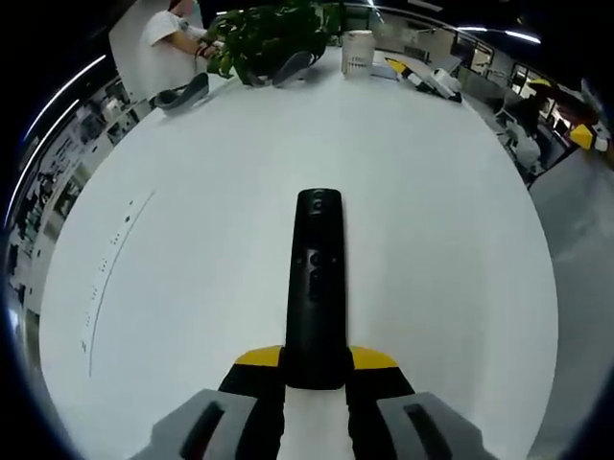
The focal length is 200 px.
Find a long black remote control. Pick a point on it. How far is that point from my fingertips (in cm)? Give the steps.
Where the fingertips would meet: at (314, 325), depth ~ 12.4 cm
Long black remote control: at (317, 358), depth ~ 9.9 cm
Ahead = object depth - fingertip depth = 9.9 - 12.4 = -2.5 cm
Right of the fingertips ~ 0.2 cm
Down from the fingertips ~ 1.0 cm
Total distance = sqrt(ahead**2 + right**2 + down**2) = sqrt((-2.5)**2 + 0.2**2 + 1.0**2) = 2.7 cm
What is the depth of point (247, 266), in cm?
15.0
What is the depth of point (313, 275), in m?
0.12
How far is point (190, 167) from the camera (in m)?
0.22
